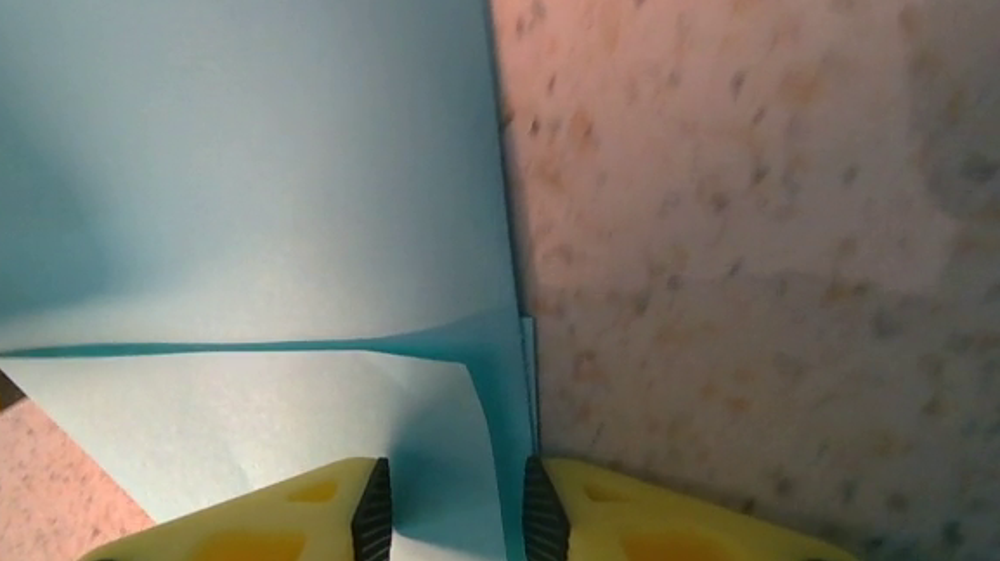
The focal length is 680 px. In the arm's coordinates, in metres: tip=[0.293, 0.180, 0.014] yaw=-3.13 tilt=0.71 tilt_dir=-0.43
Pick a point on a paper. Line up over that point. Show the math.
Paper: pixel (196, 430)
Spot straight below the gripper: (480, 475)
Offset right in the picture ≈ -0.050 m
Offset up in the picture ≈ -0.002 m
Picture right, in the arm's axes = (cos(yaw), sin(yaw)) = (cos(-3.13), sin(-3.13)) = (-1.000, -0.012)
Picture up, in the arm's axes = (-sin(yaw), cos(yaw)) = (0.012, -1.000)
Move = offset right · picture right + offset up · picture up = -0.050 · (-1.000, -0.012) + (-0.002) · (0.012, -1.000) = (0.050, 0.003) m
Target = tip + move = (0.293, 0.180) + (0.050, 0.003) = (0.343, 0.183) m
Distance to move = √(0.050² + 0.003²) = 0.050 m
Lined up already (within 0.02 m)? 0.050 ≥ 0.02, so no
